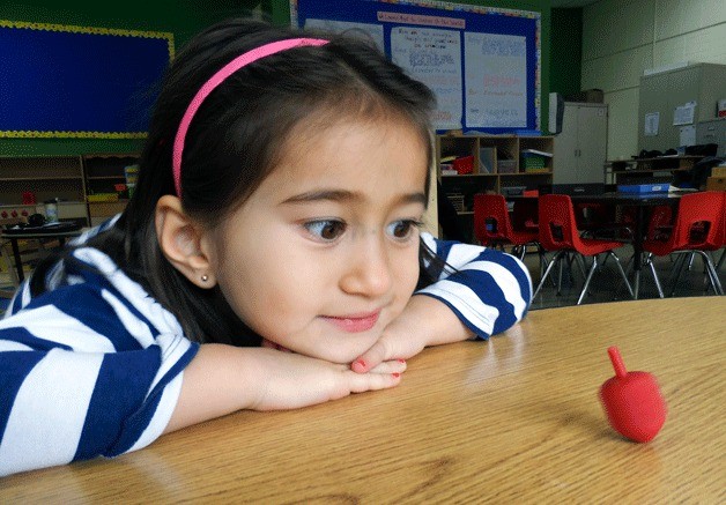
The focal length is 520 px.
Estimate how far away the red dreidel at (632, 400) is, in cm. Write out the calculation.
Opposite edges: (617, 347), (617, 433)
Physical size ≈ 5.7 cm
Apparent size = 433 - 347 = 86 px
Distance = focal length * physical size / apparent size = 520 * 5.7 / 86 = 34.5 cm
